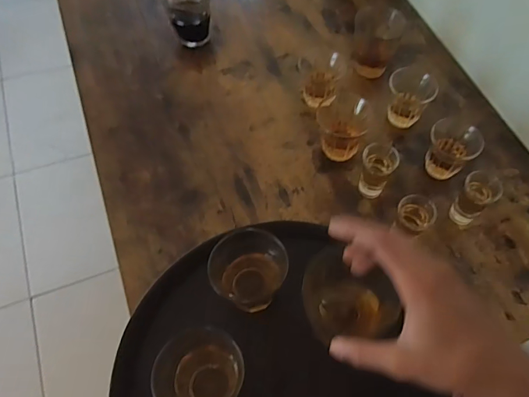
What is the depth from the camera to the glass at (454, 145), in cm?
54.4
